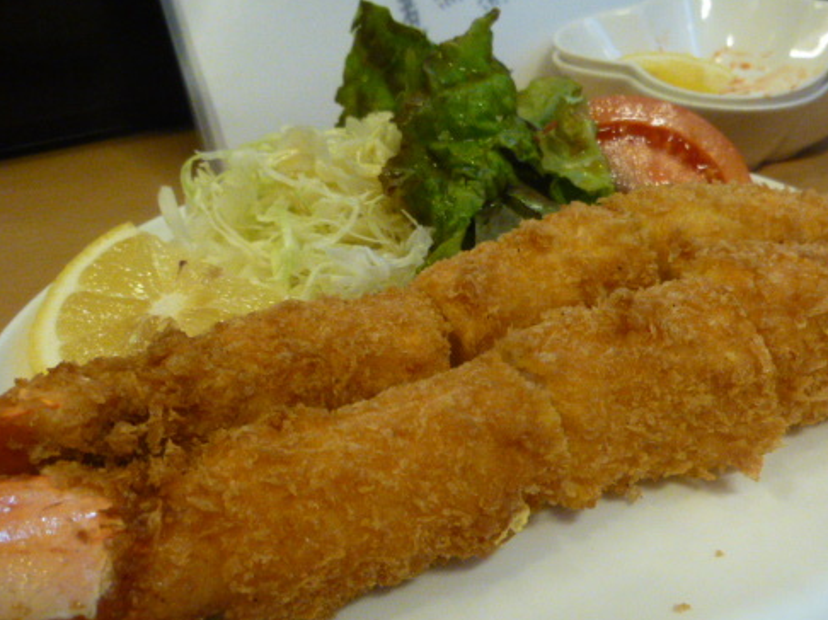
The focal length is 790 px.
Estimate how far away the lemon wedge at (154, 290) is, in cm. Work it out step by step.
Opposite edges: (27, 363), (279, 294)
Physical span ≈ 6.5 cm
Span in the image = √((279 - 27)² + (363 - 294)²) = 261 px
Distance = focal length × physical span / span in the image = 790 × 6.5 / 261 = 19.7 cm
